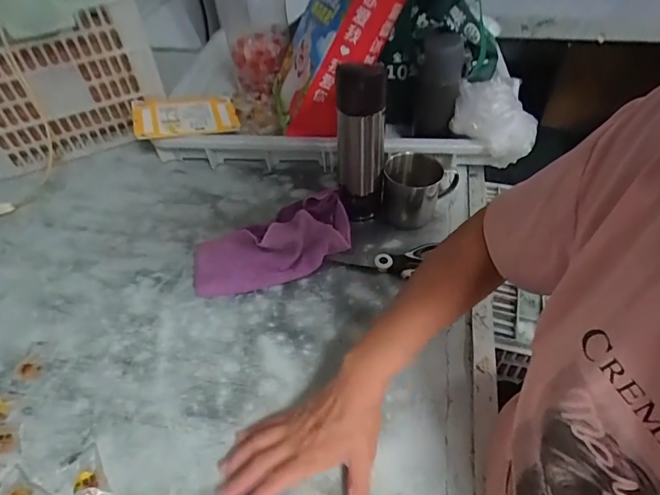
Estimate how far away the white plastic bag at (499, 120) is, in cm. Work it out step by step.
Endpoints: (496, 73), (496, 167)
Real size ≈ 13.4 cm
Size in pixels = 167 - 73 = 94 px
Focal length ≈ 430 px
Depth = focal length · real size / size in pixels = 430 · 13.4 / 94 = 61.3 cm
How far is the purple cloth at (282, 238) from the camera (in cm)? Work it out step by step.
Endpoints: (193, 286), (349, 219)
Real size ≈ 23.5 cm
Size in pixels = √((349 - 193)² + (286 - 219)²) = 170 px
Depth = focal length · real size / size in pixels = 430 · 23.5 / 170 = 59.4 cm
